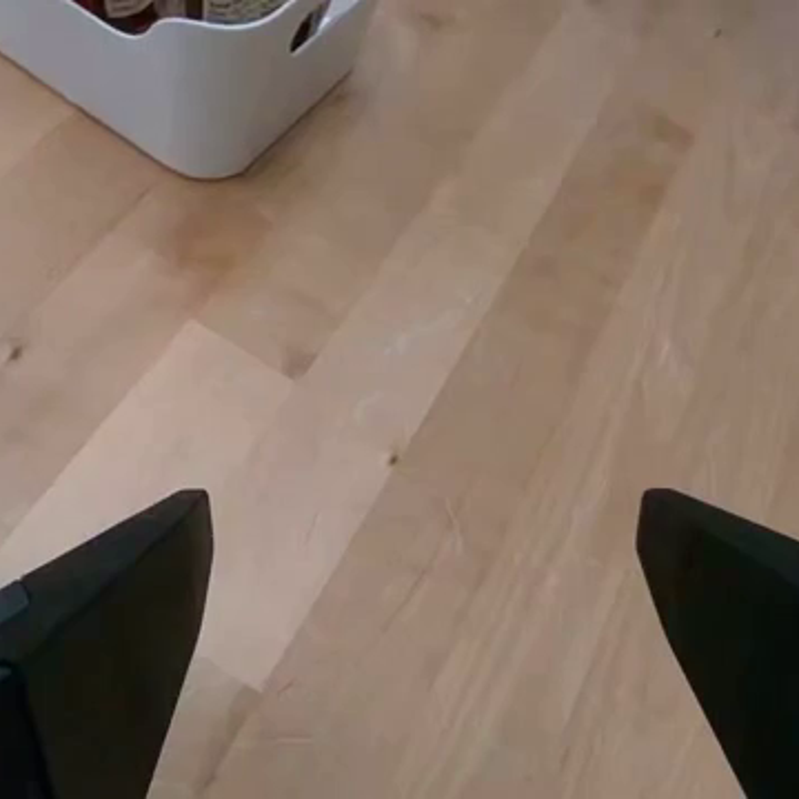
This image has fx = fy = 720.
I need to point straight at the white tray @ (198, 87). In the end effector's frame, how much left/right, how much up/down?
6.5 cm left / 7.5 cm up.
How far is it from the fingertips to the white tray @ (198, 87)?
20.0 cm.
